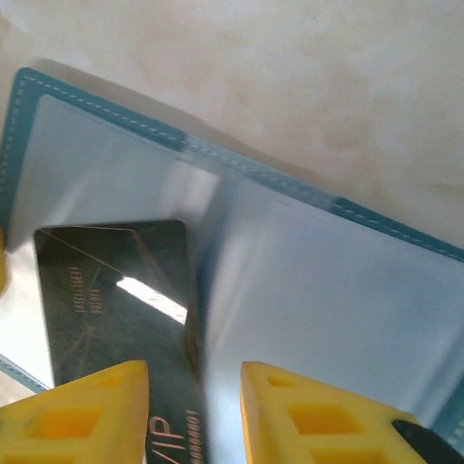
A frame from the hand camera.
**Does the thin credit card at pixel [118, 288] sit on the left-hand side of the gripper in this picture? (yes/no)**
yes

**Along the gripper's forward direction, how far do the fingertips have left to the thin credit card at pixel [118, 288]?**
29 millimeters

